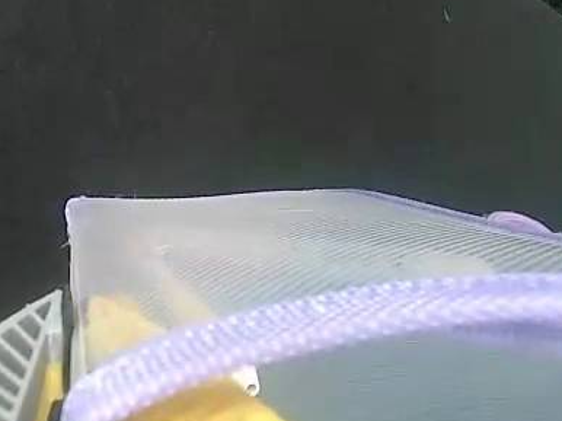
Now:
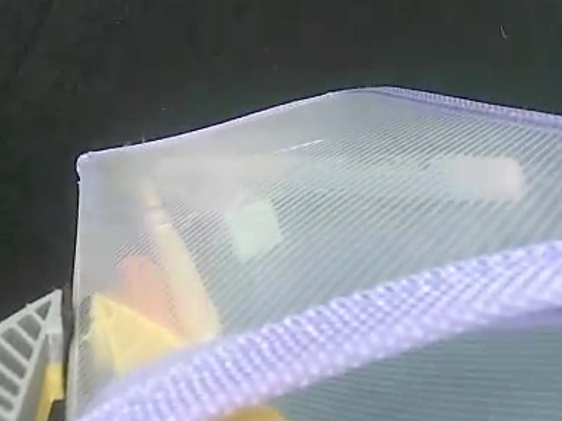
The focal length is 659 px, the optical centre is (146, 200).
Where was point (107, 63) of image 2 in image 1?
[51, 47]
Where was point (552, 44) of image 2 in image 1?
[491, 28]
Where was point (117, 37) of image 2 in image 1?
[61, 21]
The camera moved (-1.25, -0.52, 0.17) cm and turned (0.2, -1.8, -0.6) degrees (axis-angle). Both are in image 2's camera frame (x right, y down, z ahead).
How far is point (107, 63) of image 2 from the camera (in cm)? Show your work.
Match in image 1: (51, 47)
Lens distortion: small
With the camera's turn undone = (51, 47) rotated by (-0.2, 1.8, 0.6) degrees = (74, 49)
Disparity in x = 74 - 107 = -33 px
Pixels from centre = 74 - 146 = -72 px
Depth = (focal length * move right - pixels from centre * move ahead) / disparity = (659 * (-1.25) - (-72) * 0.17) / (-33) = (-823.75 - (-12.24)) / (-33) = -811.51 / (-33) = 24.6 cm
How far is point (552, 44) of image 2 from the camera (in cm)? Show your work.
Match in image 1: (491, 28)
Lens distortion: small
With the camera's turn undone = (491, 28) rotated by (-0.2, 1.8, 0.6) degrees = (519, 31)
Disparity in x = 519 - 552 = -33 px
Pixels from centre = 519 - 146 = 373 px
Depth = (focal length * move right - pixels from centre * move ahead) / disparity = (659 * (-1.25) - 373 * 0.17) / (-33) = (-823.75 - 63.41) / (-33) = -887.16 / (-33) = 26.9 cm
